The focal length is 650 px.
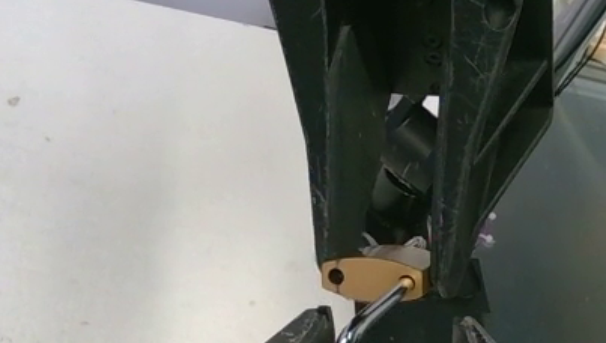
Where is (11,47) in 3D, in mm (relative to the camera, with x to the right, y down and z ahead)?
(-279, -117, 706)

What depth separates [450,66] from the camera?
172mm

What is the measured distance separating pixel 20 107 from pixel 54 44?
0.308 feet

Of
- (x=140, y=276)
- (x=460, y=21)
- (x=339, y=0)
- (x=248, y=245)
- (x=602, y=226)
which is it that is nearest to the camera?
(x=460, y=21)

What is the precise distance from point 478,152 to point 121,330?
428 millimetres

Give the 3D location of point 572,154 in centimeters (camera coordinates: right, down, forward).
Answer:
(35.0, -2.5, 81.1)

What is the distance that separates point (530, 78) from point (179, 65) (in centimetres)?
59.1

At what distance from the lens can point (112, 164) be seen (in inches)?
25.17

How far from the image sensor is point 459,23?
16.8 cm

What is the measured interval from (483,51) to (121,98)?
57.3 cm

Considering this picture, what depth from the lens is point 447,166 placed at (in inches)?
6.85

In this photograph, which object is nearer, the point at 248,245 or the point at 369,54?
the point at 369,54

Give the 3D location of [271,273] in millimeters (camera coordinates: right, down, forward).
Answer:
(-27, 93, 598)

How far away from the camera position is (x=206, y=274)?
58.4 cm

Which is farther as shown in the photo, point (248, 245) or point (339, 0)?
point (248, 245)

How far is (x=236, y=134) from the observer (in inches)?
27.47

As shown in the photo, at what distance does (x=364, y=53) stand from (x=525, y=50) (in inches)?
1.95

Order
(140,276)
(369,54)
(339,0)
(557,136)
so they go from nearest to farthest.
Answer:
1. (339,0)
2. (369,54)
3. (140,276)
4. (557,136)

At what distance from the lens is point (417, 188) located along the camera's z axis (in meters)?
0.582

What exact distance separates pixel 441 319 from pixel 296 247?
15.3 centimetres

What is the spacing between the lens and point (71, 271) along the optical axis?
561 millimetres

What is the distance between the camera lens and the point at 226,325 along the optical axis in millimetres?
556

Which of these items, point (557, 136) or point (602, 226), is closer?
point (602, 226)
